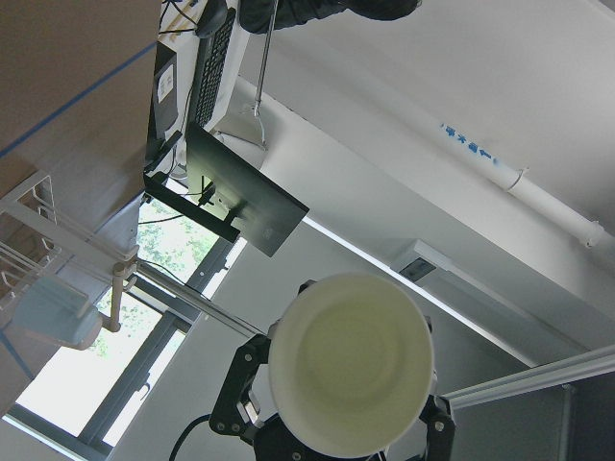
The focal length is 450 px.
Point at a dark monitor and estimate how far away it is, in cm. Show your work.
Position in the image: (246, 199)
Edges: (186, 155), (289, 234)
Size in the image = √((289 - 186)² + (234 - 155)²) = 130 px
Real size ≈ 31.5 cm
Depth = focal length · real size / size in the image = 450 · 31.5 / 130 = 109.0 cm
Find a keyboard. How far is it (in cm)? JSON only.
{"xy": [212, 48], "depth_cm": 115.6}
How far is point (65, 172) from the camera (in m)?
0.665
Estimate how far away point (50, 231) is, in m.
0.561
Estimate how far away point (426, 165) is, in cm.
243.8
